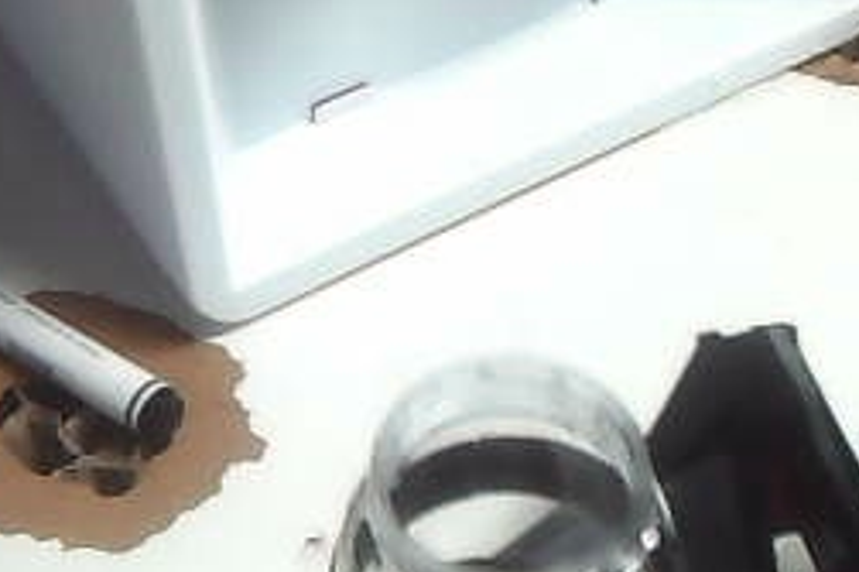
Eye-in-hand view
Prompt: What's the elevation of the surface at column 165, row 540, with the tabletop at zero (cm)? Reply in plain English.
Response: Measured up from the tabletop, the surface at column 165, row 540 is at 0.0 cm.

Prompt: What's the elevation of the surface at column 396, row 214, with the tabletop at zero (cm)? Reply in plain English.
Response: Measured up from the tabletop, the surface at column 396, row 214 is at 1.5 cm.

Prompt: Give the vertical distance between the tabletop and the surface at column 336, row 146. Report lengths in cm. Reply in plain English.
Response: Measured up from the tabletop, the surface at column 336, row 146 is at 1.8 cm.

